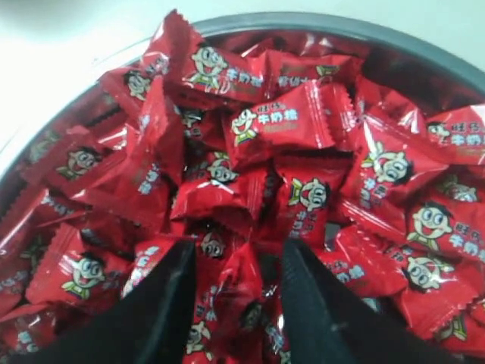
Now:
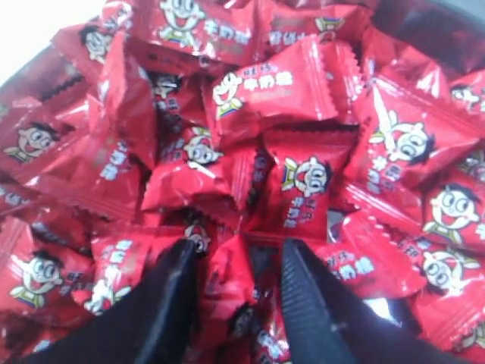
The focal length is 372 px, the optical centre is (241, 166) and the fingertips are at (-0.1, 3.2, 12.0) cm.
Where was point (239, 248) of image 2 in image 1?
[250, 254]
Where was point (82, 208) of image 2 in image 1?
[122, 217]
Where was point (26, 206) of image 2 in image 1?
[75, 215]
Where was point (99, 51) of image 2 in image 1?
[139, 90]
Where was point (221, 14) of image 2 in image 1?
[240, 63]
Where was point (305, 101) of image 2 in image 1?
[308, 133]
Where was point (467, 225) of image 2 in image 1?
[442, 235]
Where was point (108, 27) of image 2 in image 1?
[148, 72]
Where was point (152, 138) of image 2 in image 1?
[181, 160]
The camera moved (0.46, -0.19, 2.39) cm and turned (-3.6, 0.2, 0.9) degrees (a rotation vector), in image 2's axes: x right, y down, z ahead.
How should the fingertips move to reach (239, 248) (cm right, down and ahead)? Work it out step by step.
In image 1: (250, 254)
Lens distortion: small
With the camera's turn undone = (250, 254) rotated by (3.6, -0.2, -0.9) degrees = (250, 230)
Parallax in y = 230 - 248 = -18 px
Pixels from centre = 230 - 166 = 64 px
Depth = (focal length * move down - pixels from centre * move ahead) / parallax = (372 * (-0.19) - 64 * 2.39) / (-18) = (-70.68 - 152.96) / (-18) = -223.64 / (-18) = 12.4 cm
Right of the camera = (x - centre x) * depth / focal length = (239 - 241) * 12.4 / 372 = -0.1 cm
Down from the camera = (y - centre y) * depth / focal length = (248 - 166) * 12.4 / 372 = 2.7 cm
Offset = (right, down, depth) - fingertips = (-0.1, 2.7, 12.4) - (-0.1, 3.2, 12.0) = (0.0, -0.5, 0.4) cm
If I closed now, would that point be between the fingertips? maybe
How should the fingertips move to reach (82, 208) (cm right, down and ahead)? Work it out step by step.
In image 1: (122, 217)
Lens distortion: small
With the camera's turn undone = (122, 217) rotated by (3.6, -0.2, -0.9) degrees = (122, 195)
Parallax in x = 122 - 82 = 40 px
Pixels from centre = 122 - 241 = -119 px
Depth = (focal length * move right - pixels from centre * move ahead) / parallax = (372 * 0.46 - (-119) * 2.39) / 40 = (171.12 - (-284.41)) / 40 = 455.53 / 40 = 11.4 cm
Right of the camera = (x - centre x) * depth / focal length = (82 - 241) * 11.4 / 372 = -4.9 cm
Down from the camera = (y - centre y) * depth / focal length = (208 - 166) * 11.4 / 372 = 1.3 cm
Offset = (right, down, depth) - fingertips = (-4.9, 1.3, 11.4) - (-0.1, 3.2, 12.0) = (-4.8, -1.9, -0.6) cm
If I closed now, would that point be between the fingertips? no
